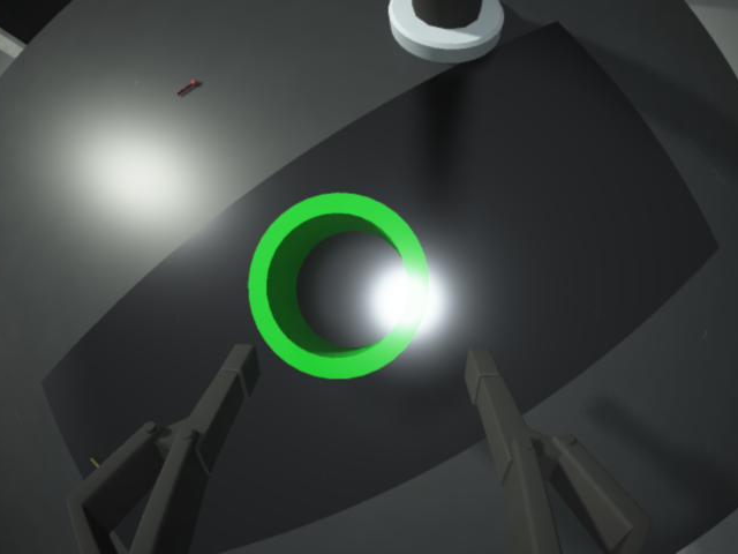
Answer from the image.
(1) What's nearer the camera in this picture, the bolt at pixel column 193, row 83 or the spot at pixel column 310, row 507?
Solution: spot at pixel column 310, row 507
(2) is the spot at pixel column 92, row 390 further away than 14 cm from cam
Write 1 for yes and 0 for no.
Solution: 1
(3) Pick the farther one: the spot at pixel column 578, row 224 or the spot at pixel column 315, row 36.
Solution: spot at pixel column 315, row 36
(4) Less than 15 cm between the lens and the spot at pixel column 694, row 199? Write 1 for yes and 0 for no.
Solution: 0
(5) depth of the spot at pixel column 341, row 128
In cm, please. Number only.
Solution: 24.5
